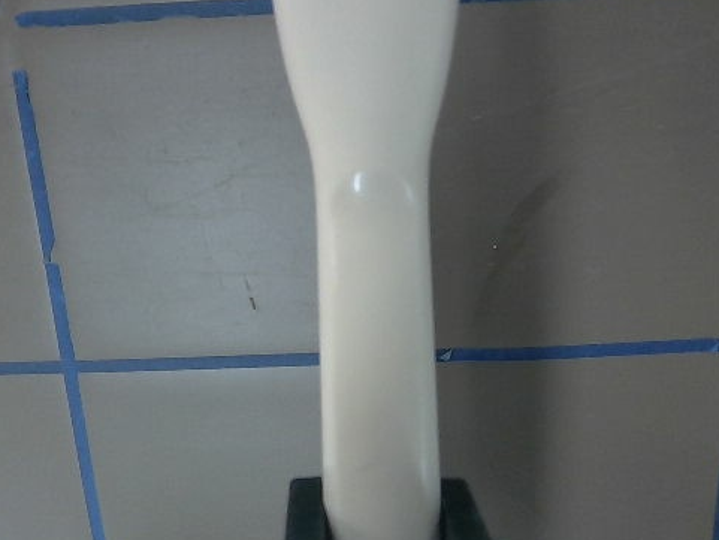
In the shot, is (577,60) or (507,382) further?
(507,382)

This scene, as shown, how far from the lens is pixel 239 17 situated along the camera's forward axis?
0.42 m

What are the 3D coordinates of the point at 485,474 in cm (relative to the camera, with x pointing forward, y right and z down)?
(52.8, 9.4, 15.4)

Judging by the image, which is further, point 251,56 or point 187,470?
point 187,470

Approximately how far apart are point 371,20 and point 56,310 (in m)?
0.42

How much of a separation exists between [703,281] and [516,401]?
0.15 m

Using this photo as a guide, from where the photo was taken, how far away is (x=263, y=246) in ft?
1.54

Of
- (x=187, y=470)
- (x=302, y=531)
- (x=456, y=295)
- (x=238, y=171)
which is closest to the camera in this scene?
(x=302, y=531)

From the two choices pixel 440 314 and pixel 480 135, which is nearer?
pixel 480 135

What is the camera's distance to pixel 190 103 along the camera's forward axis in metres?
0.44

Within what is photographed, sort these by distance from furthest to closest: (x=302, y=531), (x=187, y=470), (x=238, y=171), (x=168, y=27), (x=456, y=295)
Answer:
(x=187, y=470), (x=456, y=295), (x=238, y=171), (x=168, y=27), (x=302, y=531)

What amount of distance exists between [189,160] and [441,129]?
0.536ft

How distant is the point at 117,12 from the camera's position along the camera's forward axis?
0.42 meters

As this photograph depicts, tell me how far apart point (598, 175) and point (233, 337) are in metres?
0.27

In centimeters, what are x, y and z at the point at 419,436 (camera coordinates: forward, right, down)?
(13.9, 1.2, 3.3)

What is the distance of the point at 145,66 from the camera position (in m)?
0.43

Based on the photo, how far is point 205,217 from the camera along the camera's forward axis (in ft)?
1.52

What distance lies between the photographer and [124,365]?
49.6 cm

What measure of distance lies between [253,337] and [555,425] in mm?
228

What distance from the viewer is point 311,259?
47.2 centimetres

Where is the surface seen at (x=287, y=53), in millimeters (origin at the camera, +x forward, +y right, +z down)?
(144, -15, -45)

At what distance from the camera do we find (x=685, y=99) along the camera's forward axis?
441 millimetres

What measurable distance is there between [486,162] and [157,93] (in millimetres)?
213
